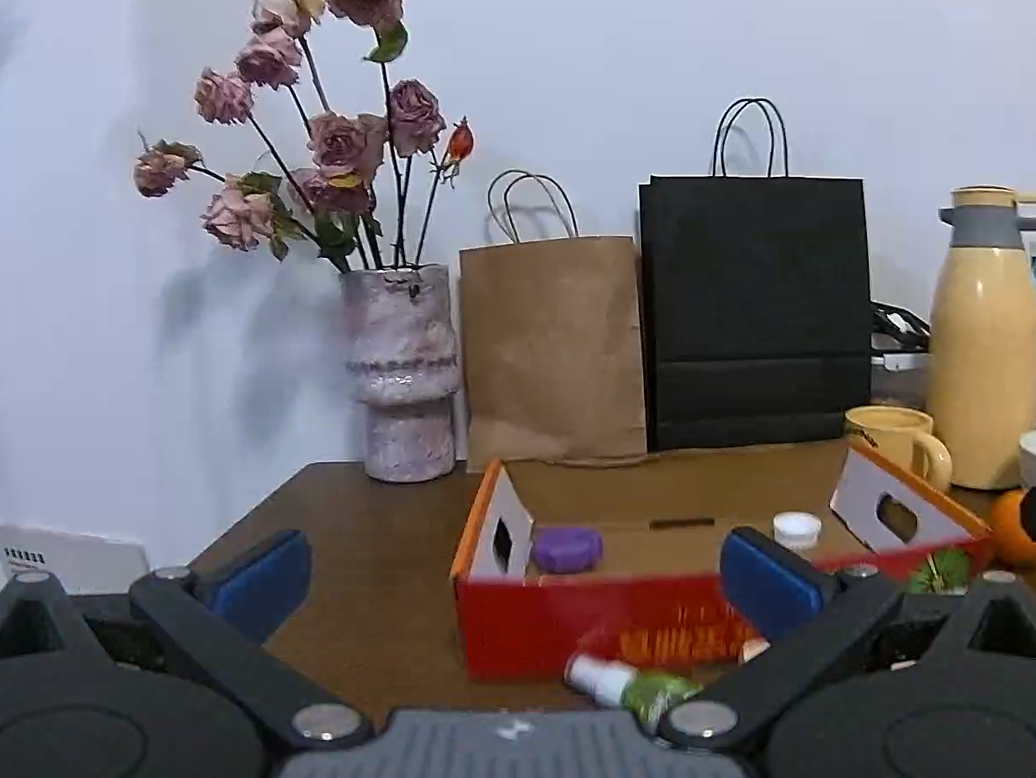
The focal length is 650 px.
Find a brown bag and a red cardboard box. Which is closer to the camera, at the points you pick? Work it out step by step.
Brown bag: at (547, 311), depth ≈ 72.9 cm
Red cardboard box: at (652, 607), depth ≈ 32.8 cm
Compare the depths: 32.8 < 72.9
Answer: red cardboard box
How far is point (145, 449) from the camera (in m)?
0.870
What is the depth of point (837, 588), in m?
0.095
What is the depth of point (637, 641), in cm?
33.4
